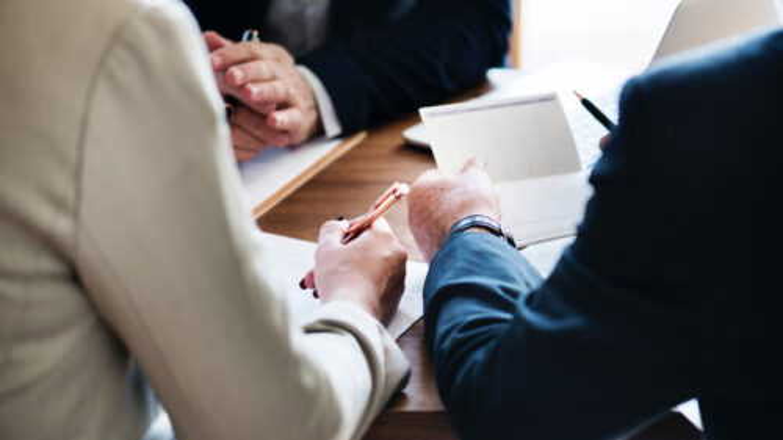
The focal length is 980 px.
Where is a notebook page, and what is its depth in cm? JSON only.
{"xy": [304, 299], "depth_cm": 109.9}
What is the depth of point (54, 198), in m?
0.784
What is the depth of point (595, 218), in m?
0.849
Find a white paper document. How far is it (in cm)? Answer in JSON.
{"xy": [517, 160], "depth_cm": 126.2}
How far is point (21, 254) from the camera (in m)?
0.799
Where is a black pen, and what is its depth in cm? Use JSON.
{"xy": [230, 97], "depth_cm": 146.2}
